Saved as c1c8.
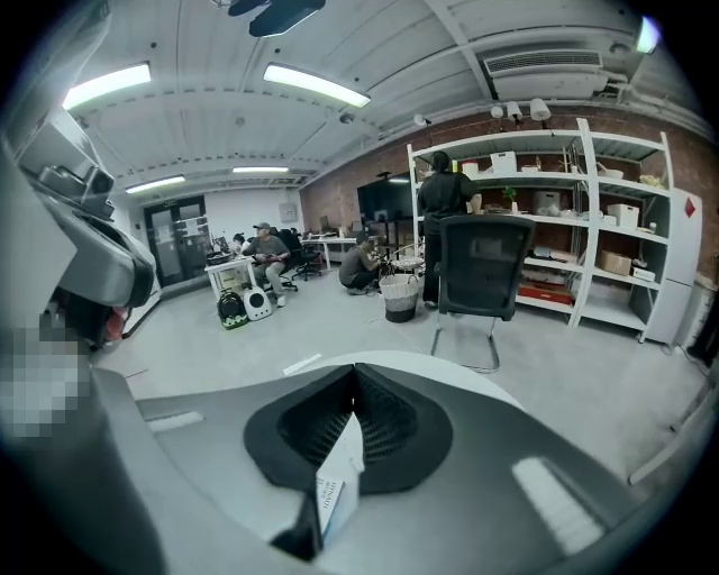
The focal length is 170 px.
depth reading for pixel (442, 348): 1.19 m
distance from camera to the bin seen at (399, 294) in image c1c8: 1.51 m
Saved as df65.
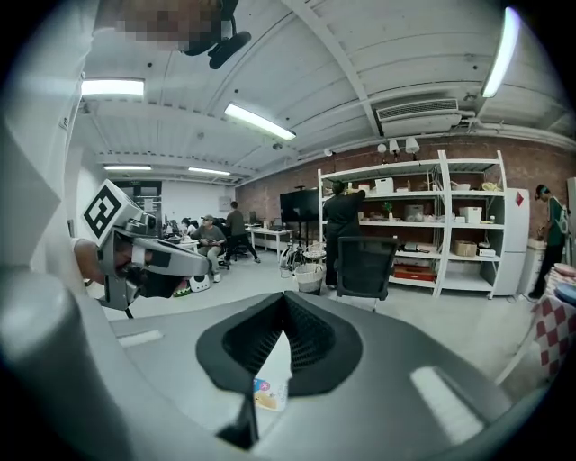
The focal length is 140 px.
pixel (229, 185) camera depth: 5.34 m
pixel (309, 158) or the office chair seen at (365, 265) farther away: pixel (309, 158)
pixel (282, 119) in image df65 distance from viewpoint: 1.98 m
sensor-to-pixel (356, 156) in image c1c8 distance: 2.95 m
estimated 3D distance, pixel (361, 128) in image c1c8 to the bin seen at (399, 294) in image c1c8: 2.68 m
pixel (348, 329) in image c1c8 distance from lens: 1.60 m
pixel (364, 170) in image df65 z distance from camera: 1.82 m
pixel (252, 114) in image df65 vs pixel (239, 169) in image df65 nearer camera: pixel (252, 114) in image df65
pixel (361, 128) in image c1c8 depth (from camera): 2.17 m
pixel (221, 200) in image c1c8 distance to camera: 3.78 m
